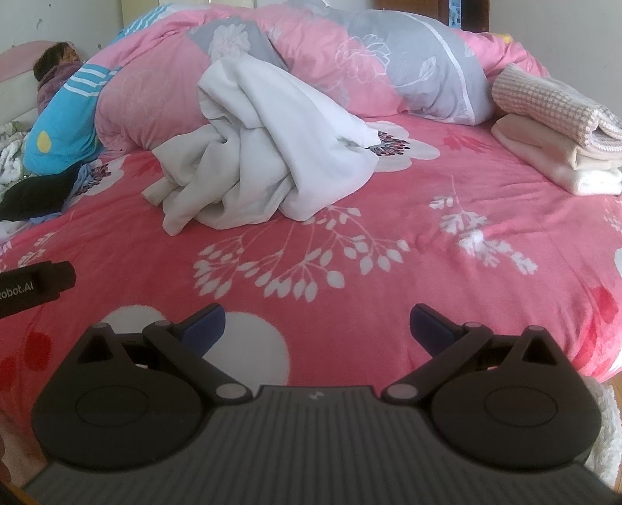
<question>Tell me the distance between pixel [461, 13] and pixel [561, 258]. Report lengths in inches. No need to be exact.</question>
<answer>105 inches.</answer>
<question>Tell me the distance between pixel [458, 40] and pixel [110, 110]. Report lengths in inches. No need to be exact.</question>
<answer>29 inches.</answer>
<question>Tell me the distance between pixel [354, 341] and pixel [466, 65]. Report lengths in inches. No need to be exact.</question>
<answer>23 inches.</answer>
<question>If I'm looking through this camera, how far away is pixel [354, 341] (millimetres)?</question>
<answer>179 millimetres.</answer>
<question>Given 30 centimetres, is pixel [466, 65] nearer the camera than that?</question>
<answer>Nope.</answer>
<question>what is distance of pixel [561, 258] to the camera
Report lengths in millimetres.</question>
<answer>223 millimetres.</answer>
